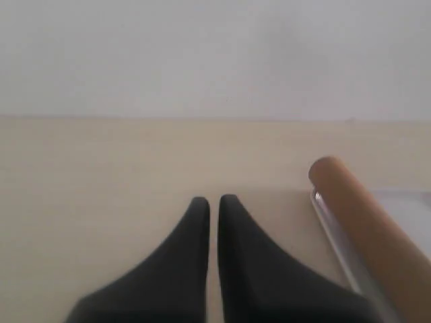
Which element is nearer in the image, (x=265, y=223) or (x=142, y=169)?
(x=265, y=223)

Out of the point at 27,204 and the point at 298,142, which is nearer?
the point at 27,204

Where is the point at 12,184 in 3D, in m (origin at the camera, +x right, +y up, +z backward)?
(-0.286, -0.054, -0.476)

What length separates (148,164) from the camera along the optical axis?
0.54m

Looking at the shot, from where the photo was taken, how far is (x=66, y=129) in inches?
25.37

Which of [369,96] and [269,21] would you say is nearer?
[269,21]

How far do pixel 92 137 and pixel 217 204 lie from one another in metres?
0.30

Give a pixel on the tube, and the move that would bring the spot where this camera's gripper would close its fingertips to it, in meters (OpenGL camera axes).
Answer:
(368, 221), offset (0.155, -0.045, -0.220)

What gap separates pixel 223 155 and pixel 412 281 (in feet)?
1.12

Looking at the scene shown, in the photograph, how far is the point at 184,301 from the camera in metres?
0.06

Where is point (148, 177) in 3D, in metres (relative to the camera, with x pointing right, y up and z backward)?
(-0.099, -0.048, -0.501)

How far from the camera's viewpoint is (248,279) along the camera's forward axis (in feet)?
0.21

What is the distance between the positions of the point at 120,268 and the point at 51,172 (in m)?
0.23

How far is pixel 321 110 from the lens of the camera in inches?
27.96

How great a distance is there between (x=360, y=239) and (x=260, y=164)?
0.23 meters

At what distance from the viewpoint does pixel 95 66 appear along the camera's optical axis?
25.13 inches

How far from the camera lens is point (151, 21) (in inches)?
23.74

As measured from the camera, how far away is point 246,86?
67.3 centimetres
